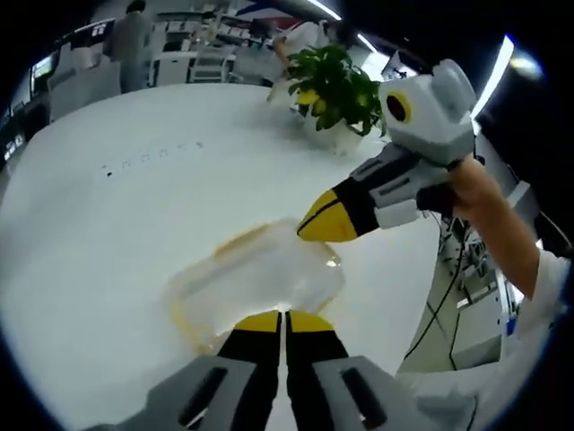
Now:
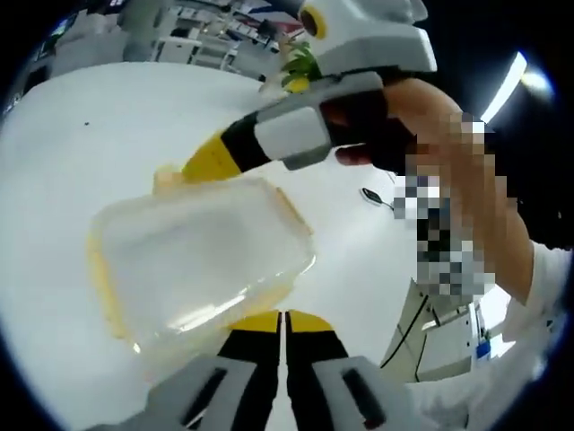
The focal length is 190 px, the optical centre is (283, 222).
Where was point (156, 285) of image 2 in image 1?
[219, 318]
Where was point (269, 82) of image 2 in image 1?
[276, 89]
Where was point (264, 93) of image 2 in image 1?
[272, 103]
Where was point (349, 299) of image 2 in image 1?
[375, 300]
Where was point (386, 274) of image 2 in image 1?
[409, 270]
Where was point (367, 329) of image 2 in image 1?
[392, 324]
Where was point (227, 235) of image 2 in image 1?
[268, 265]
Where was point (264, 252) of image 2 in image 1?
[300, 273]
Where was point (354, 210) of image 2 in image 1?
hidden
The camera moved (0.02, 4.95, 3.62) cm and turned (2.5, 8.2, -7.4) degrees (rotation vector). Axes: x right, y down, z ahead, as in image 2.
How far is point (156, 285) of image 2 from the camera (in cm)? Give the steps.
Match in image 1: (219, 318)
Lens distortion: too large to triangulate
Depth by eye ≈ 13.7 cm
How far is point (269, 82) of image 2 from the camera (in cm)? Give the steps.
Match in image 1: (276, 89)
Lens distortion: too large to triangulate
Depth by eye ≈ 62.4 cm
